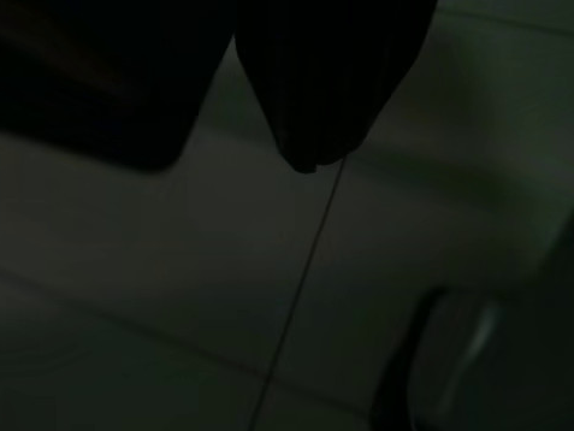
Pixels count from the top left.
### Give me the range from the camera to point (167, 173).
About 0.689 m.

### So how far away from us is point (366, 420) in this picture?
About 0.545 m.

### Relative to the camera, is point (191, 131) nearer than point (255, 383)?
Nope.

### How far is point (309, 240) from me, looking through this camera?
About 0.627 m.

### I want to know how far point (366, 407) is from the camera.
About 0.550 m.

